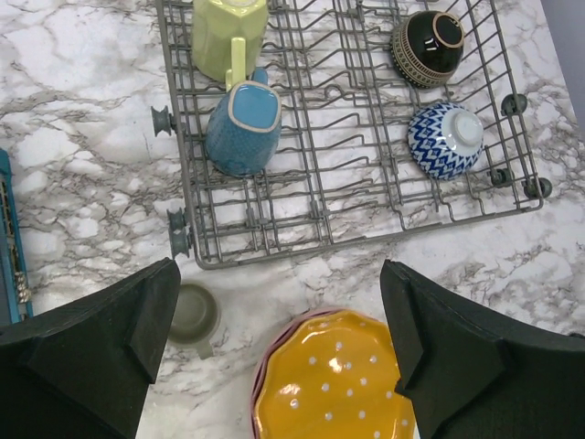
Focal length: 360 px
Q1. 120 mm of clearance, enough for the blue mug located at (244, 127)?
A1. Yes

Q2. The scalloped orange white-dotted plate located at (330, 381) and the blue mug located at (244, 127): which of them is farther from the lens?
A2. The scalloped orange white-dotted plate is the farther one.

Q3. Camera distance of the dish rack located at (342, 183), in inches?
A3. Depth: 19 in.

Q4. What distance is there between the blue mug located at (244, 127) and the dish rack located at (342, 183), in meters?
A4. 0.19 m or so.

